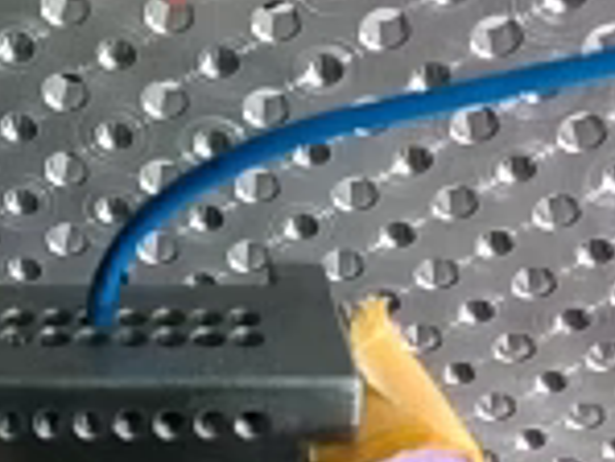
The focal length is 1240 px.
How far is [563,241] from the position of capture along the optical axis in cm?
26.8

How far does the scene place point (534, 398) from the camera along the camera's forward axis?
300 mm

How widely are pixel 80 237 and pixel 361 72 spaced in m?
0.07

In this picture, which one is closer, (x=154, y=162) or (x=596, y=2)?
(x=596, y=2)

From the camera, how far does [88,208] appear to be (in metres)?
0.26

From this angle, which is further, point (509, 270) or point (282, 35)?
point (509, 270)

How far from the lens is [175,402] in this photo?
119mm

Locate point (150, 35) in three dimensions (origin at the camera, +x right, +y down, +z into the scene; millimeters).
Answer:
(-29, -37, 234)

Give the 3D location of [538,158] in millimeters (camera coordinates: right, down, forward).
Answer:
(45, -14, 254)

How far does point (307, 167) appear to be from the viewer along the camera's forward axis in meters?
0.26

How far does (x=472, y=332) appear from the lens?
0.29m

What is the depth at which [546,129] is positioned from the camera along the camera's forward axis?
0.818 feet

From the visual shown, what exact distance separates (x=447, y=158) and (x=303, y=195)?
0.03 meters

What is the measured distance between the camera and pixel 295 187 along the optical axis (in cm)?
25.9

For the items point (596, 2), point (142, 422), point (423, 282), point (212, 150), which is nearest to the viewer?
point (142, 422)

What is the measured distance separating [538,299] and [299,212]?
5.6 centimetres

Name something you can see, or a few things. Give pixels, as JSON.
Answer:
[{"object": "grey connector block", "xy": [138, 365]}]
